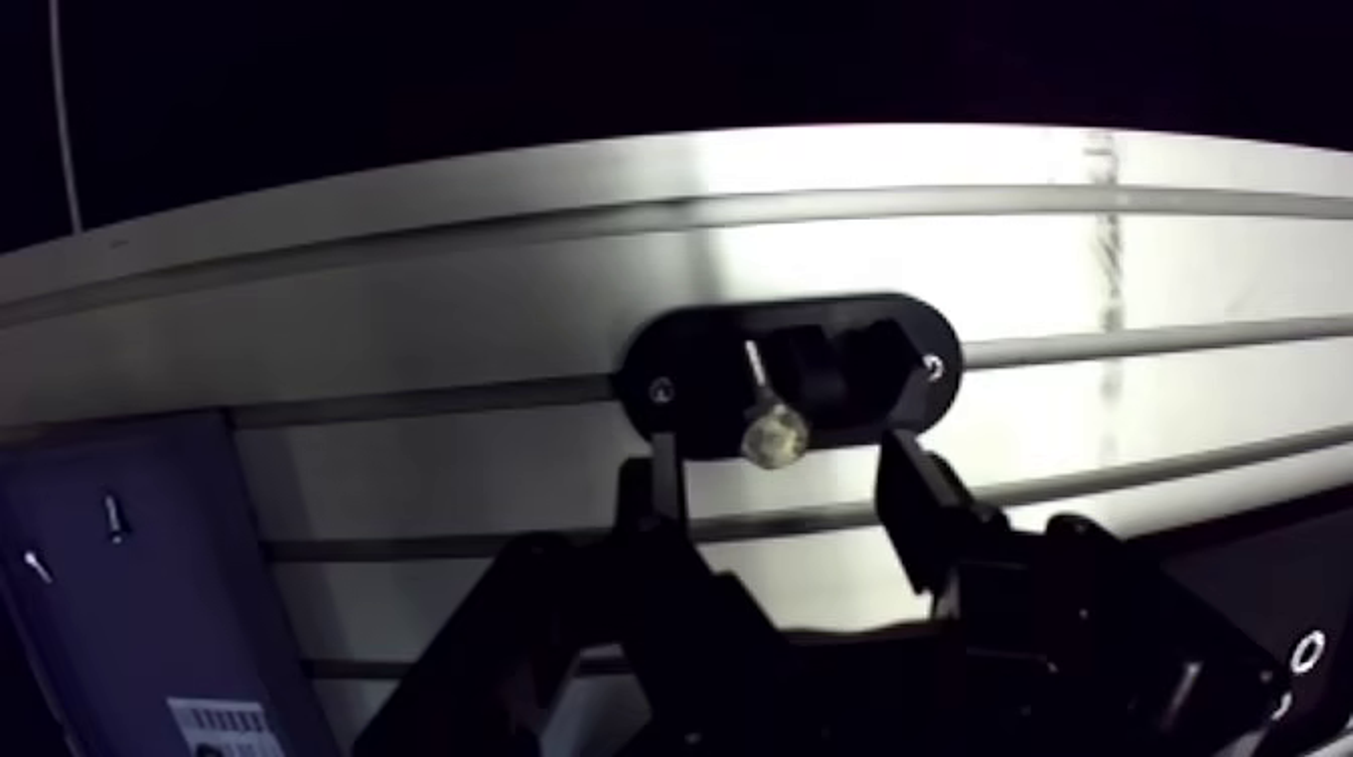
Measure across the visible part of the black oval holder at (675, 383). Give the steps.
Real size ≈ 10.5 cm
Edges: (615, 391), (960, 359)
Size in pixels = √((960 - 615)² + (391 - 359)²) = 346 px
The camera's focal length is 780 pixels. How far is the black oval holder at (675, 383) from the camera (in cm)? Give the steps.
Depth = focal length × real size / size in pixels = 780 × 10.5 / 346 = 23.7 cm
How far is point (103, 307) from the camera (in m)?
0.229
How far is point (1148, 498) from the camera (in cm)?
24.4
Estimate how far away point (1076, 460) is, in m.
0.241
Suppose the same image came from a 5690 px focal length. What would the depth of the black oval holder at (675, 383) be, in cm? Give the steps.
Depth = focal length × real size / size in pixels = 5690 × 10.5 / 346 = 172.7 cm
